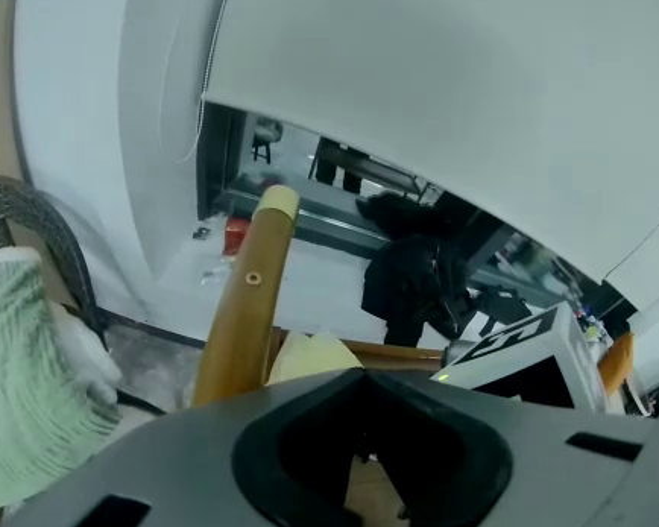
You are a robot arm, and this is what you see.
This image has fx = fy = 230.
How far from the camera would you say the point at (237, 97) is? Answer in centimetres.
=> 39.1 centimetres
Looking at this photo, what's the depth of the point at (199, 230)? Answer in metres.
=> 0.634 metres
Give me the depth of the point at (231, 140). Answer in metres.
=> 0.637 metres
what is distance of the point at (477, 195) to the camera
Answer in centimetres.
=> 48.6 centimetres
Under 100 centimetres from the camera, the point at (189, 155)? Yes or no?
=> Yes
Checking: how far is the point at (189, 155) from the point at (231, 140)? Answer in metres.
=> 0.209 metres
